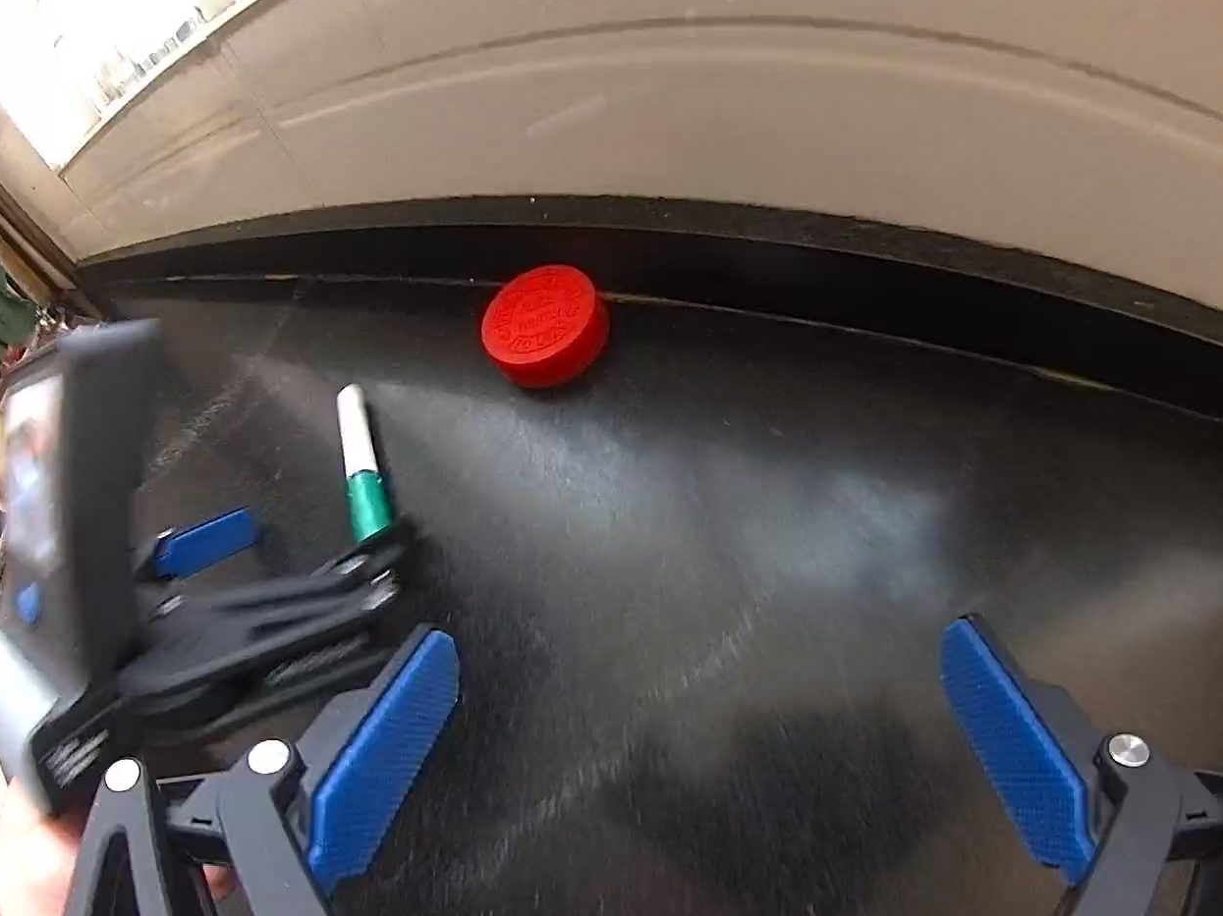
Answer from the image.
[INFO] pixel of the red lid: (547, 326)
